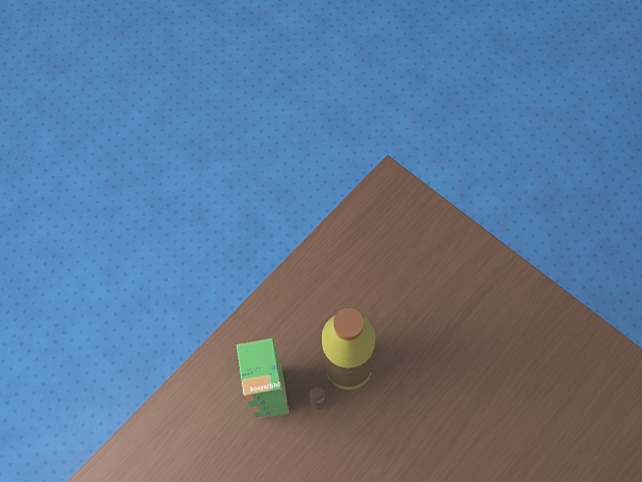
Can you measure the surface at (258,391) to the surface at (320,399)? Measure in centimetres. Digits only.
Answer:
11
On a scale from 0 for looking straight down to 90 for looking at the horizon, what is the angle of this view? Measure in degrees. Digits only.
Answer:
23
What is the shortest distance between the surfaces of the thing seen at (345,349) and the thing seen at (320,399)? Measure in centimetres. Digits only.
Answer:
2
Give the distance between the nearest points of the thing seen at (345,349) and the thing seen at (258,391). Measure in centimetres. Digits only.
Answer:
5
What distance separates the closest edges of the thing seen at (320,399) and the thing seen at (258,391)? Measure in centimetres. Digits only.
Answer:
3
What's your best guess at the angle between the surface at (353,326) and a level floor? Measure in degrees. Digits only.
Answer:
0
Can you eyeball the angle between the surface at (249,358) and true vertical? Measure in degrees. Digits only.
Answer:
90
